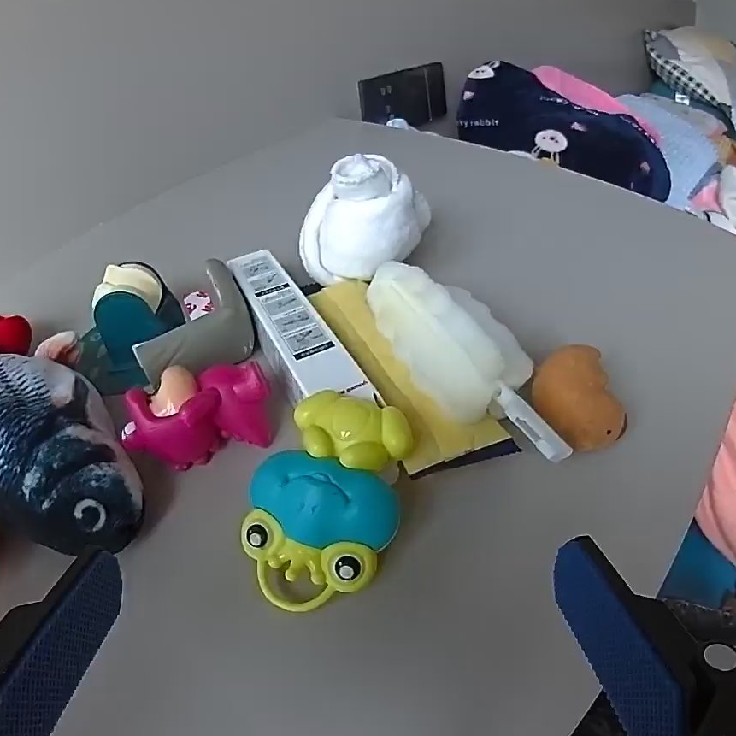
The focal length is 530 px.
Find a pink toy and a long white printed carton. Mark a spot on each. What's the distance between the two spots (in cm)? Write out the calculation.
Pink toy: pixel (200, 415), depth ≈ 20.6 cm
Long white printed carton: pixel (291, 330), depth ≈ 24.3 cm
Offset in the image plane ≈ 5.1 cm
Depth offset = 24.3 - 20.6 = 3.7 cm
Distance = √(offset in the image plane² + depth offset²) = √(5.1² + 3.7²) = 6.3 cm
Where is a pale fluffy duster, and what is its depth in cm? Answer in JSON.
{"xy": [448, 330], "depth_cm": 20.5}
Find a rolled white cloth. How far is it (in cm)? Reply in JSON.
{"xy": [362, 227], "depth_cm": 25.9}
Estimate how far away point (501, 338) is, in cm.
21.6
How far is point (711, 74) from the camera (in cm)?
112.3
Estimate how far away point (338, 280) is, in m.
0.285
